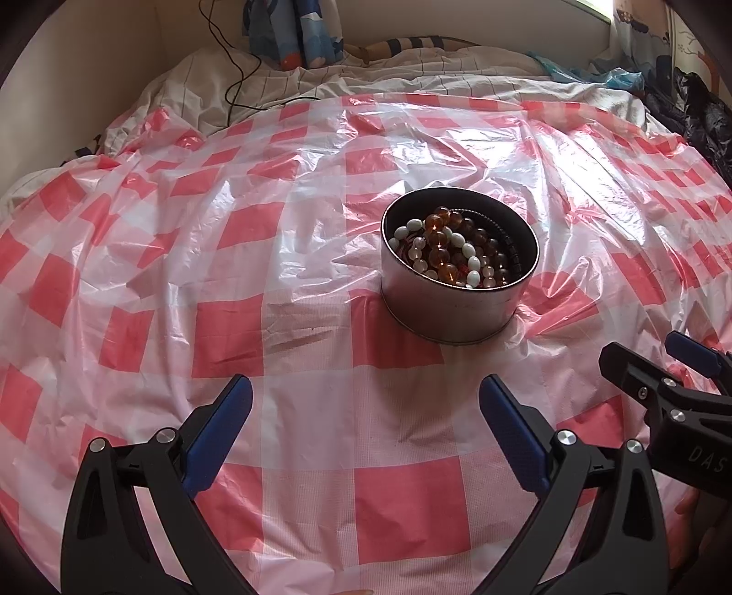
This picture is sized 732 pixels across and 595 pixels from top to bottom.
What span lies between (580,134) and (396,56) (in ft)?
1.773

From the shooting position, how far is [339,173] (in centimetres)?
28.5

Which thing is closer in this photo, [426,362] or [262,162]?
[426,362]

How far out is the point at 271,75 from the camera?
503 mm

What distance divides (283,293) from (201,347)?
7.0 centimetres

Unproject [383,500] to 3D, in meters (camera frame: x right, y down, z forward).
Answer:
(0.010, 0.102, 0.115)

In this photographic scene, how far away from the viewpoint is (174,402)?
0.490 ft

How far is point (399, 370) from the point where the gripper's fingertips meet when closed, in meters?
0.031

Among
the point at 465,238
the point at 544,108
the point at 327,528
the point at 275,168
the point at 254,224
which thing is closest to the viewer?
the point at 327,528

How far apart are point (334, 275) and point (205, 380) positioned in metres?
0.112

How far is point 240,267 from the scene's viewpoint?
0.198 metres

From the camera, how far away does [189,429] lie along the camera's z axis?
2.63 inches

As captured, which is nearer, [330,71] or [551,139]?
[551,139]

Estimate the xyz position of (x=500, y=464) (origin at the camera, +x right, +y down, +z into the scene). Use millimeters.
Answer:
(71, 86, 115)

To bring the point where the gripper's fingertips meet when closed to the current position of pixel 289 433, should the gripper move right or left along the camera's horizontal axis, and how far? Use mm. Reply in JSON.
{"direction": "left", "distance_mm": 40}

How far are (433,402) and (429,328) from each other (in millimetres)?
43

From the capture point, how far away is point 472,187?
9.96 inches

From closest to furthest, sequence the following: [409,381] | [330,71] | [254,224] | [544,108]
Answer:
[409,381] < [254,224] < [544,108] < [330,71]

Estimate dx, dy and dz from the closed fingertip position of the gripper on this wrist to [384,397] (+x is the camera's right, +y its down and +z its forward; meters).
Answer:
(0.011, 0.018, 0.014)

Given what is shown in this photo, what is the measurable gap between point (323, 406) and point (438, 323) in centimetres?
7.7

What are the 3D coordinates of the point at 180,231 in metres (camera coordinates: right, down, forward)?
(-0.175, -0.063, 0.224)

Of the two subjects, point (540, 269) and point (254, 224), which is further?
point (254, 224)

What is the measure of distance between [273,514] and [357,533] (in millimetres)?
45

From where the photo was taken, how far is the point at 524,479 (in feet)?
0.201

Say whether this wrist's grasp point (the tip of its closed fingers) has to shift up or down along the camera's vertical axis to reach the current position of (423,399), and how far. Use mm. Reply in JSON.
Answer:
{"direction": "down", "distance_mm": 20}

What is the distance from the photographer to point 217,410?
0.080 m

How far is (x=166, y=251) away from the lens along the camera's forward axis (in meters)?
0.216
